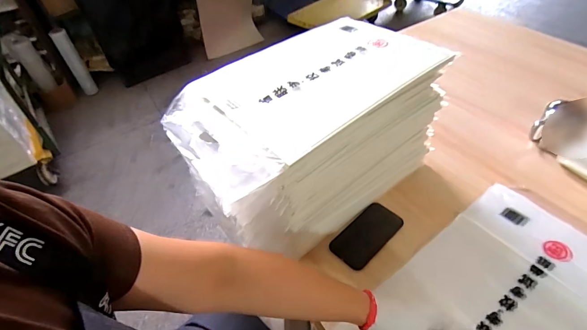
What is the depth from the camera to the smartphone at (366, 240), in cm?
67.4
